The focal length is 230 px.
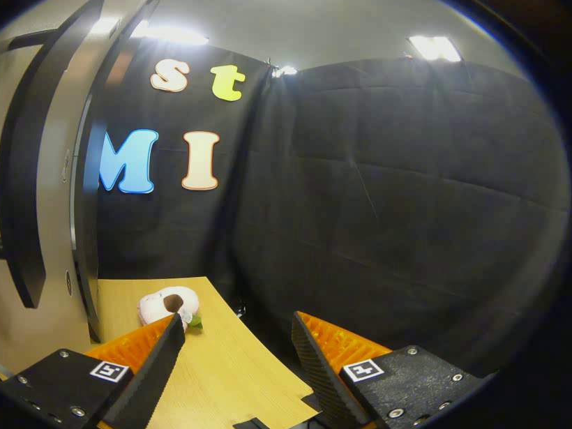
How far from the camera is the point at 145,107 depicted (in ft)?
2.092

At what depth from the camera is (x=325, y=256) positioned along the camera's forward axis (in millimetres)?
735

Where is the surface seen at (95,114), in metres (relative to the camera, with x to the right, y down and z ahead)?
(-0.302, -0.199, 0.230)

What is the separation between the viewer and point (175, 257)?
74.3 cm

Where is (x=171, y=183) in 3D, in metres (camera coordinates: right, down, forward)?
(-0.413, -0.131, 0.729)

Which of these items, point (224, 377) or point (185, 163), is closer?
point (224, 377)

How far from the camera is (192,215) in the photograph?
78.6 centimetres

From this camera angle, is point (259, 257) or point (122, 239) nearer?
point (122, 239)

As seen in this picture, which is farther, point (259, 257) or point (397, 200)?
point (259, 257)

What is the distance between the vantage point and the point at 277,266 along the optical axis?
827 millimetres

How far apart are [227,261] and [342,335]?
2.879 feet

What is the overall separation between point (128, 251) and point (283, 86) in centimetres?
109.7

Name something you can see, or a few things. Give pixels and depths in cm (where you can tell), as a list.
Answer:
- tabletop (209,386)
- small plush toy (167,304): 41.7 cm

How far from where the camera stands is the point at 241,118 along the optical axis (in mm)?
927

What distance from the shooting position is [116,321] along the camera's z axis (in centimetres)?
37.5

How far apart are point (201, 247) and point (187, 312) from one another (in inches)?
15.99

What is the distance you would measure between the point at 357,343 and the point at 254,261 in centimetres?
81.6

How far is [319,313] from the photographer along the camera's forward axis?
712 mm
